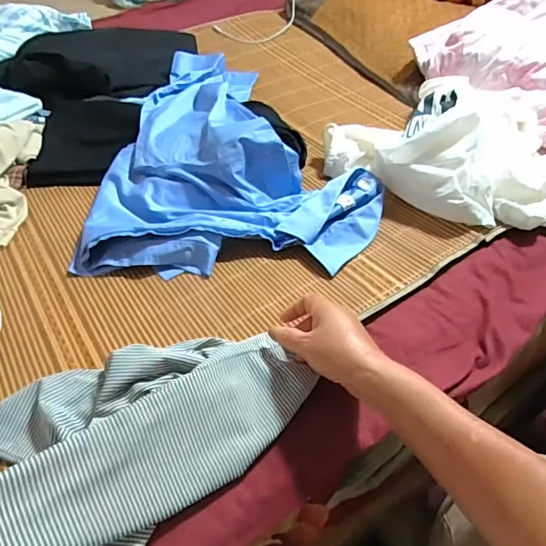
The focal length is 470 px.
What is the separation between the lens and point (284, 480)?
0.445 meters

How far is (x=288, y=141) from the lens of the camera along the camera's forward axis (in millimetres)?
713

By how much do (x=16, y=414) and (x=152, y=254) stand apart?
0.242 metres

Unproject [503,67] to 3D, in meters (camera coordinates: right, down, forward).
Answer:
(0.393, -0.350, 0.806)

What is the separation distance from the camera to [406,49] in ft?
3.307

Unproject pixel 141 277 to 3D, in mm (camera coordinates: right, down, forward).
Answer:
(-172, 6, 621)

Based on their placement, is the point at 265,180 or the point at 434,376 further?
the point at 265,180

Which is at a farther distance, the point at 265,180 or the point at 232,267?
the point at 265,180

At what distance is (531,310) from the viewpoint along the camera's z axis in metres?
0.578

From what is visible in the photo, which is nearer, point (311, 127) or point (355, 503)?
point (355, 503)

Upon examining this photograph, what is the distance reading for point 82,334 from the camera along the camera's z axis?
0.551 meters

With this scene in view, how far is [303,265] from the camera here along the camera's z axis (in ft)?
2.055

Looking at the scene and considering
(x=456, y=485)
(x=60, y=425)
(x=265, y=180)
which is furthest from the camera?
(x=265, y=180)

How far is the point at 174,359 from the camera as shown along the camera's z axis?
1.552 ft

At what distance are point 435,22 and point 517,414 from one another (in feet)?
2.724

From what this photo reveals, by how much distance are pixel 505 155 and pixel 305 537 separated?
618 millimetres

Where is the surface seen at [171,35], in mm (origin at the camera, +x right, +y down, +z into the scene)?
(-235, -547, 1091)

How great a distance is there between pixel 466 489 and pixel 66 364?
0.412 metres

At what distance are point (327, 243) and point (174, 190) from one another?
0.238 meters

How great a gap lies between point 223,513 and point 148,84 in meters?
0.823

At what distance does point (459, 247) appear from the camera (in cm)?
62.8

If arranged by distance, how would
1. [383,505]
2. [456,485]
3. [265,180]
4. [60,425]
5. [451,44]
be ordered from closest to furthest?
1. [456,485]
2. [60,425]
3. [383,505]
4. [265,180]
5. [451,44]

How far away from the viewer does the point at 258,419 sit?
45.2 cm
